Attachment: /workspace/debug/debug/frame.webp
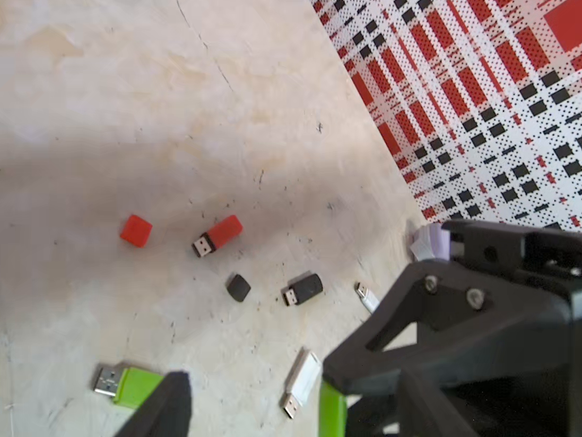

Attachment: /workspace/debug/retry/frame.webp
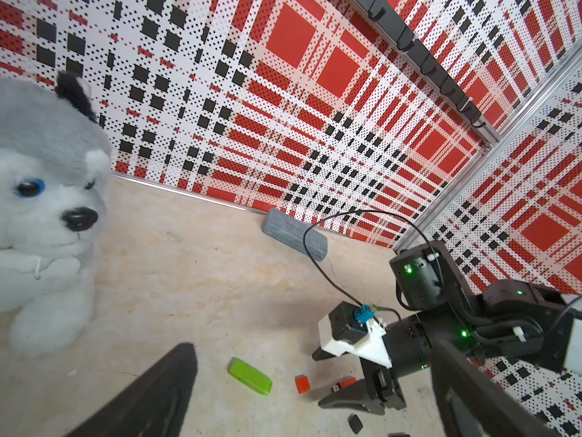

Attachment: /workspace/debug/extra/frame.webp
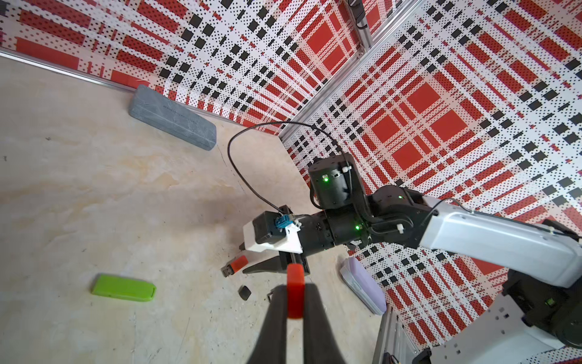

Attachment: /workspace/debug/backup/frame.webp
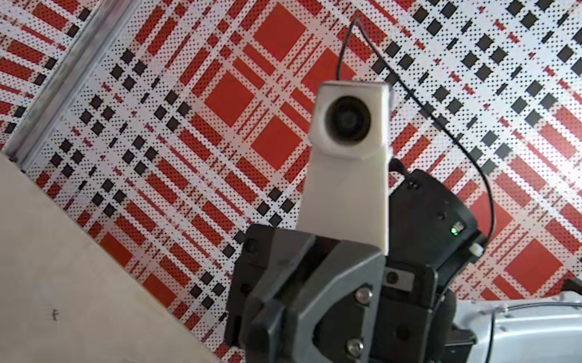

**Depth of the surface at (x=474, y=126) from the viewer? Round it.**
72 cm

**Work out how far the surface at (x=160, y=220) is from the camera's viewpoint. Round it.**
75 cm

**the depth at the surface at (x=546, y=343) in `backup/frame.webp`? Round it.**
35 cm

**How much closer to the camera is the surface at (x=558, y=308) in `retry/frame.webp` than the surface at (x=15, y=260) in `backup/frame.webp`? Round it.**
27 cm

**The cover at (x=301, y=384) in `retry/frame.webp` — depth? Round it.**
35 cm

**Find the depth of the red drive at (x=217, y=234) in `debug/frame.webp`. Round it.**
30 cm

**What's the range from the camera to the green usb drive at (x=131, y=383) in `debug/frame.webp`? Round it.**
22 cm

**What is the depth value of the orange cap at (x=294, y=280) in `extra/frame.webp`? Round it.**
9 cm

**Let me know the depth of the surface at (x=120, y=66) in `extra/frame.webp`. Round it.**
41 cm

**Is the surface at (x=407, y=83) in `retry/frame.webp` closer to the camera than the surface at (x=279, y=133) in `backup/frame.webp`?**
yes

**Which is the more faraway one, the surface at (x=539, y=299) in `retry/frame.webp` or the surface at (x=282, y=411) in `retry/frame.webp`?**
the surface at (x=282, y=411) in `retry/frame.webp`

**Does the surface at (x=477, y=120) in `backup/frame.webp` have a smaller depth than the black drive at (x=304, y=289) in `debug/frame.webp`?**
no

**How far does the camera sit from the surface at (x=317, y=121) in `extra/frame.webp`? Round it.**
86 cm

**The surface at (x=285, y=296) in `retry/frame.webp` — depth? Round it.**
46 cm

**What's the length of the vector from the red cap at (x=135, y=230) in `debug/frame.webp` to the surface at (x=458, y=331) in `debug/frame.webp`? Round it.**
21 cm

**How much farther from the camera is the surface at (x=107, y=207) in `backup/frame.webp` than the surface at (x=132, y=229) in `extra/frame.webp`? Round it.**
48 cm

